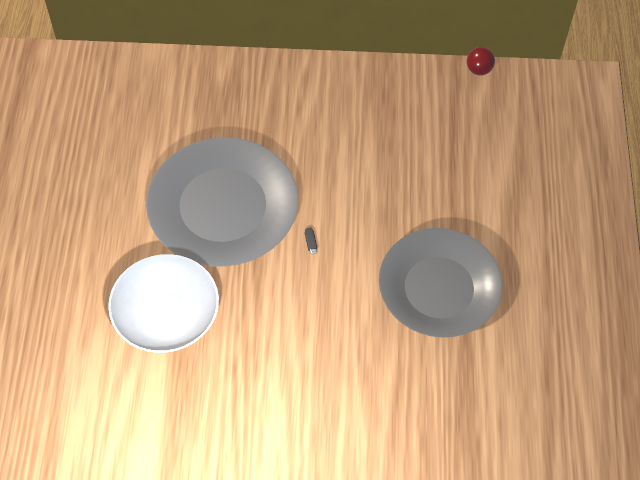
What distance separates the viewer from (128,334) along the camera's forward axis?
150.9 cm

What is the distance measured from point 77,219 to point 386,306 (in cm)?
45.3

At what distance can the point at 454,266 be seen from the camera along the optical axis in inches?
62.18

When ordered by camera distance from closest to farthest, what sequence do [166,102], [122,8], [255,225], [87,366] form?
1. [87,366]
2. [255,225]
3. [166,102]
4. [122,8]

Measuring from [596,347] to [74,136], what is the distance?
0.801 meters

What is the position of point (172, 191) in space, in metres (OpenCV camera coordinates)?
(-0.209, -0.069, 1.630)

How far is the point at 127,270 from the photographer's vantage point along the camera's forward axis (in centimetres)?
154.1

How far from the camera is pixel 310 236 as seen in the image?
1598 mm

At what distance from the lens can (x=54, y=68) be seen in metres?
1.748

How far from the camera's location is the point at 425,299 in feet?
5.098

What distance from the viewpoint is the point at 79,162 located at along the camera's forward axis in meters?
1.664

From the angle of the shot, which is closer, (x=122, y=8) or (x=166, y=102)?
(x=166, y=102)

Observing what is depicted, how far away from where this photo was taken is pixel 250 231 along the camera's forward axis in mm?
1604

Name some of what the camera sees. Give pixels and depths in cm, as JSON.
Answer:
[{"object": "bowl", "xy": [163, 303], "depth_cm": 154.7}, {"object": "ball", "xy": [480, 61], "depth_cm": 171.4}]

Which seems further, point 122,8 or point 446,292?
point 122,8

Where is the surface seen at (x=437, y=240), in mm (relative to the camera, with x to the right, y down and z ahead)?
(162, 1, 1588)

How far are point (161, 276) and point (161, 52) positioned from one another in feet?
1.298

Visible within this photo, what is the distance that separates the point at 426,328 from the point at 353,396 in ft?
0.437
